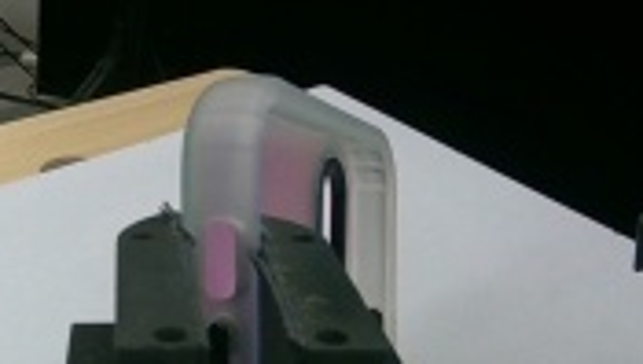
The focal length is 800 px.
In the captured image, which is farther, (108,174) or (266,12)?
(266,12)

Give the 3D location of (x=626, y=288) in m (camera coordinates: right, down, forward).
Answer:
(0.175, 0.064, 0.514)

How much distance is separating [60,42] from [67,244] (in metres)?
1.20

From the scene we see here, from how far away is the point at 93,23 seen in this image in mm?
1518

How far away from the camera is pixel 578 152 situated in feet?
3.79

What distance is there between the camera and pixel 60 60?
1536 millimetres

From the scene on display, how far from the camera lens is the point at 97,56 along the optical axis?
156.3 centimetres

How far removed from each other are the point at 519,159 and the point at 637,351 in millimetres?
765

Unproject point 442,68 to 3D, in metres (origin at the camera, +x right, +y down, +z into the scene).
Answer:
(0.168, -0.165, 1.242)

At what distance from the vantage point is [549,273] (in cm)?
50.8

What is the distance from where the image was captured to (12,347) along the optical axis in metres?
0.34

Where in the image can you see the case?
(266,156)

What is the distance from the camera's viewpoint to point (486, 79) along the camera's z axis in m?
1.21

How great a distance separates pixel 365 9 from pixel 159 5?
0.42 meters

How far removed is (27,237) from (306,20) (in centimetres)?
98.8

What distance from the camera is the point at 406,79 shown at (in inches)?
50.43
